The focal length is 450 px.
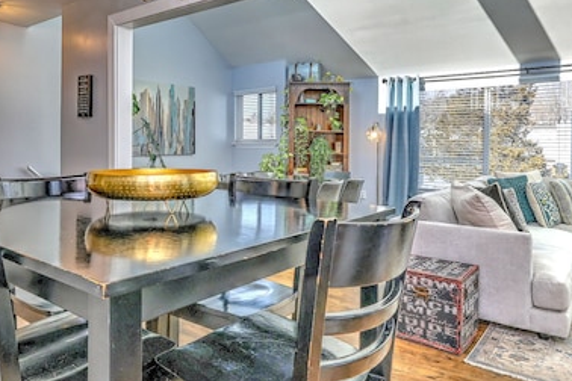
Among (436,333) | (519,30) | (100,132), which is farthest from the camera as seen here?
(519,30)

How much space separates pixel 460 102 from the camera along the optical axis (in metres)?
5.85

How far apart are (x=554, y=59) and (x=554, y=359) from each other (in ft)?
12.8

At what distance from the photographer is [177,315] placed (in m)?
1.48

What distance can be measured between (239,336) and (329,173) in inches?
173

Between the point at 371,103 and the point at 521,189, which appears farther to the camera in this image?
the point at 371,103

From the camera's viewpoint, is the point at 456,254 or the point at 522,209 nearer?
the point at 456,254

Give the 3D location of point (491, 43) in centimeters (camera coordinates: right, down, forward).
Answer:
(222, -162, 500)

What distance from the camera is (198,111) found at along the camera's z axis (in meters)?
6.10

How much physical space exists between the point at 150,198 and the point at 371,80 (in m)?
5.45

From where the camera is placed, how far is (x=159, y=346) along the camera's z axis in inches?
45.1

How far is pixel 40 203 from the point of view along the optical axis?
1642 millimetres

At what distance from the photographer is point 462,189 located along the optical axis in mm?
3105

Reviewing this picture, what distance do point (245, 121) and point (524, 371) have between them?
16.2 ft

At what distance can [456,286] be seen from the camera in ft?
8.31

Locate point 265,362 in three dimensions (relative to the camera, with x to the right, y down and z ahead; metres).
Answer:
(-0.05, 0.39, 1.06)

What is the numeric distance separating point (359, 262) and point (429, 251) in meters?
2.36

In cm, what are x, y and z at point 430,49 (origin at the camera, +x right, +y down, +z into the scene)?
(168, -167, 534)

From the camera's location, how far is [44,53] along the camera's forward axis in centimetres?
483

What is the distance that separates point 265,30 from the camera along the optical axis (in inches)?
224

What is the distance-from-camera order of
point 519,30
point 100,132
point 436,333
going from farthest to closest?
point 519,30 > point 100,132 > point 436,333

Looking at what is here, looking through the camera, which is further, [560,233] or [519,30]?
[519,30]

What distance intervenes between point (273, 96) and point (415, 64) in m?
1.90
